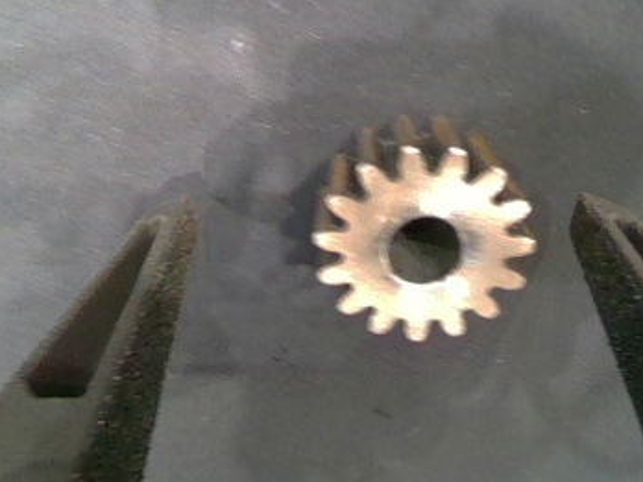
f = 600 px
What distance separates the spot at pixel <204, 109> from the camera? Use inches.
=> 5.0 in
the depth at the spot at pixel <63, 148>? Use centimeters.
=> 13.3 cm
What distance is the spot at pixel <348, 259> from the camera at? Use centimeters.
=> 11.4 cm
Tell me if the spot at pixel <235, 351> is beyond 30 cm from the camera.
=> no
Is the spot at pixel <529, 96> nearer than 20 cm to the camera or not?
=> yes
